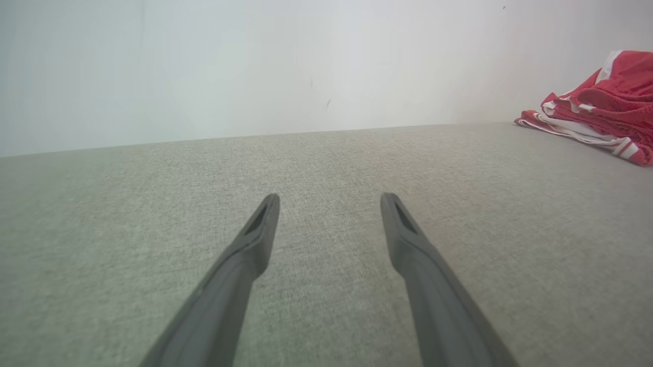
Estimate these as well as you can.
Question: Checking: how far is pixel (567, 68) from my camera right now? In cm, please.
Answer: Its depth is about 68.9 centimetres.

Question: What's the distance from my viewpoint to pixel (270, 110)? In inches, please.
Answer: It's roughly 18.0 inches from the lens.

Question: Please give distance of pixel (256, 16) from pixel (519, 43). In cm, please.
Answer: About 63.4 centimetres apart.

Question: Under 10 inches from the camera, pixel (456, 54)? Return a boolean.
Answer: False

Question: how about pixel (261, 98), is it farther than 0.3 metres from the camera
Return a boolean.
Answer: True

